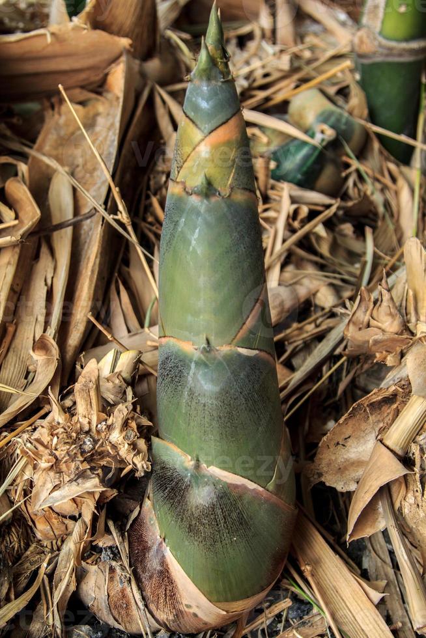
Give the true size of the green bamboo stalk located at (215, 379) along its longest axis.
Probably 24.7 centimeters.
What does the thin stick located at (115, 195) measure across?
It's about 0.3 centimeters across.
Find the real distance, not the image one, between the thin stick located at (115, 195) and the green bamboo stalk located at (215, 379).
Looks like 15.3 centimeters.
